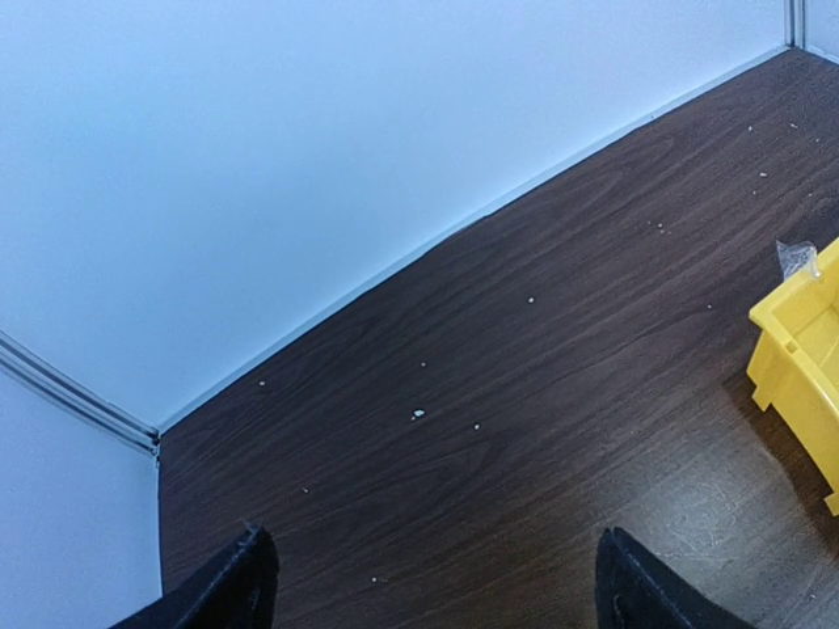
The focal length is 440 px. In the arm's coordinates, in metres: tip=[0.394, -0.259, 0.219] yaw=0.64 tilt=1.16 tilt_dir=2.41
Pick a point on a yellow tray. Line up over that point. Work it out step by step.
Yellow tray: pixel (793, 367)
Where the gripper would land: (566, 598)
Gap right in the image ≈ 0.157 m
Gap up in the image ≈ 0.085 m
Image right, in the arm's axes = (cos(yaw), sin(yaw)) = (cos(0.64), sin(0.64)) = (0.802, 0.597)
Image up, in the arm's axes = (-sin(yaw), cos(yaw)) = (-0.597, 0.802)
Move = gap right · image right + gap up · image up = 0.157 · (0.802, 0.597) + 0.085 · (-0.597, 0.802) = (0.075, 0.162) m
Goal = tip + move = (0.394, -0.259) + (0.075, 0.162) = (0.469, -0.097) m
Distance to move = √(0.075² + 0.162²) = 0.179 m
Lined up before the move (within 0.02 m)? 0.179 ≥ 0.02, so no
